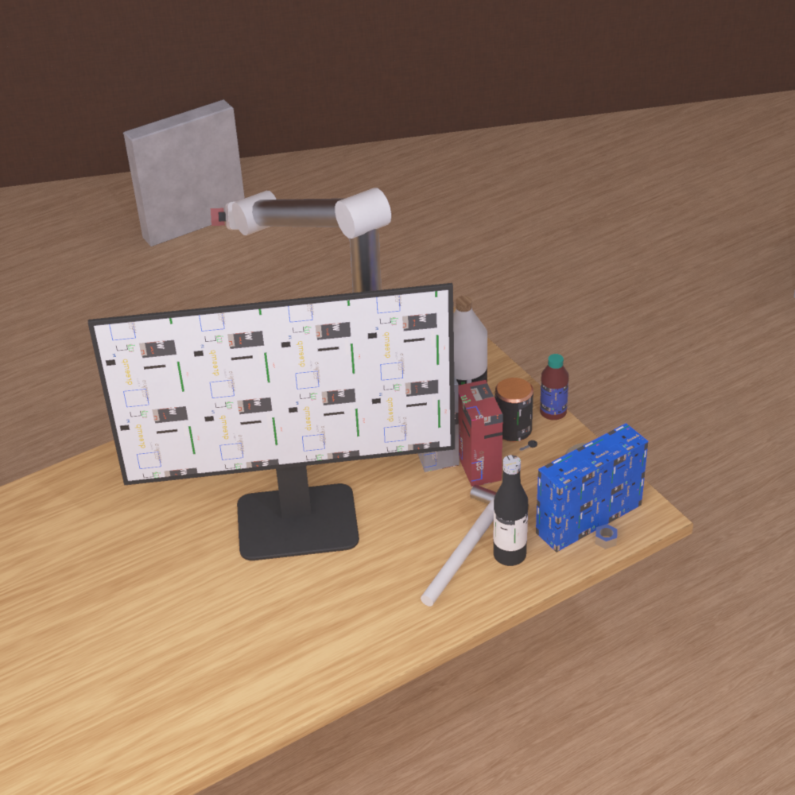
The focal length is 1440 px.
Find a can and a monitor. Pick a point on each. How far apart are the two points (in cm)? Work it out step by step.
Can: pixel (515, 408), depth ≈ 276.9 cm
Monitor: pixel (281, 400), depth ≈ 248.0 cm
Difference across the image ≈ 42.7 cm
Depth difference = 276.9 - 248.0 = 28.9 cm
Straight-line distance = sqrt(difference across the image^2 + depth difference^2) = sqrt(42.7^2 + 28.9^2) = 51.6 cm
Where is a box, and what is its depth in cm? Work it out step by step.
Position in the image: (479, 433)
Edges: (479, 381), (481, 484)
Apparent size = sqrt((481 - 479)^2 + (484 - 381)^2) = 103 px
True size ≈ 19.9 cm
Depth = focal length * true size / apparent size = 1440 * 19.9 / 103 = 278.2 cm
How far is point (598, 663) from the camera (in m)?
3.334
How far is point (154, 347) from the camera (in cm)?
237.4
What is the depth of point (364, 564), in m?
2.601
